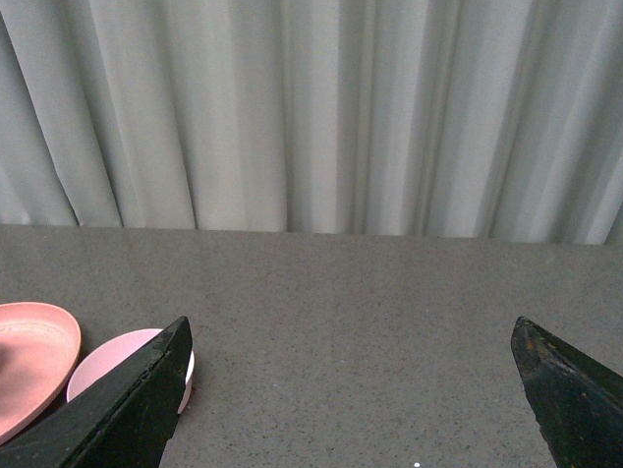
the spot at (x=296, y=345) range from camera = 0.49 m.
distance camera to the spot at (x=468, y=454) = 0.37 m.
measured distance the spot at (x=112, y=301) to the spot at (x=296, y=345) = 0.29 m.
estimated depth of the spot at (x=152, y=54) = 0.59 m.
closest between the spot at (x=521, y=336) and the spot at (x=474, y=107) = The spot at (x=521, y=336).
